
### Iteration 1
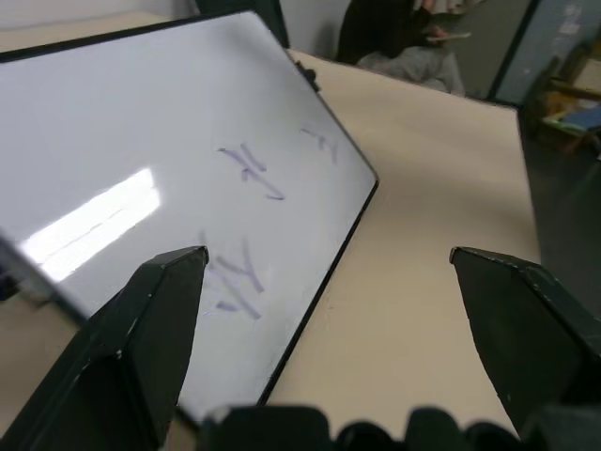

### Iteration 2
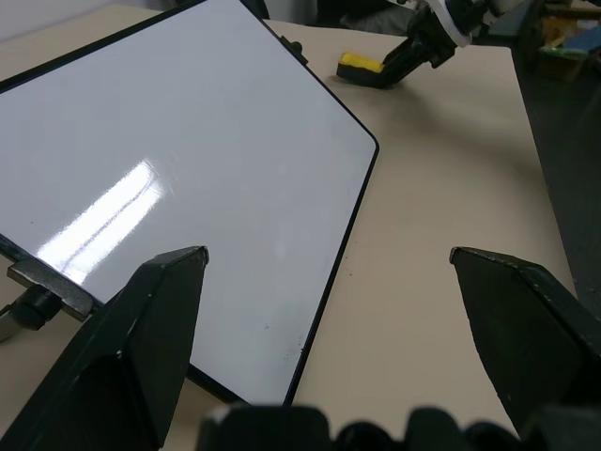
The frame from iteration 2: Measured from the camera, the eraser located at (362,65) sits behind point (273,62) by 14.8 centimetres.
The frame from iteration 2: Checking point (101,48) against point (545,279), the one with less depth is point (545,279).
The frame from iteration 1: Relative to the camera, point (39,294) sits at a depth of 13.4 centimetres.
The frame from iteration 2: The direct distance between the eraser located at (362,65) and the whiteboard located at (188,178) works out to 33.6 centimetres.
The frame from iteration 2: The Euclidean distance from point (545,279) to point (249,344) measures 14.5 centimetres.
